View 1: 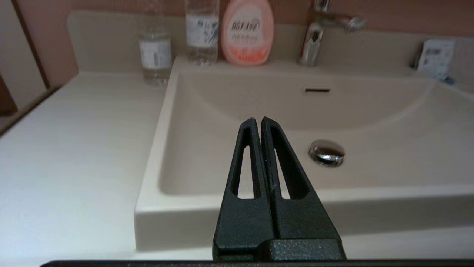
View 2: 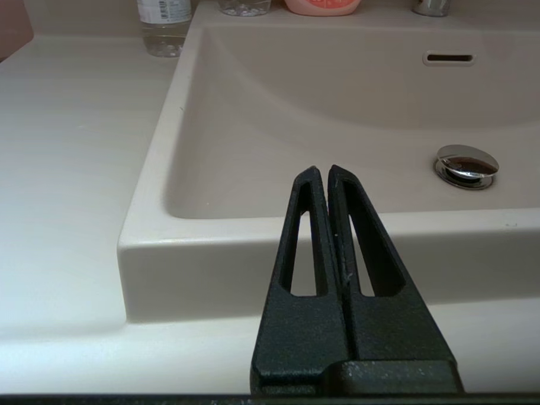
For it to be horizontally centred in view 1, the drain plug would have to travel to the left.
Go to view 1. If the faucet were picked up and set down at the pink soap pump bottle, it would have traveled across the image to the left.
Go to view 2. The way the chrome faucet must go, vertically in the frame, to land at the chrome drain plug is down.
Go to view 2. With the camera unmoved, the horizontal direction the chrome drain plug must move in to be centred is left.
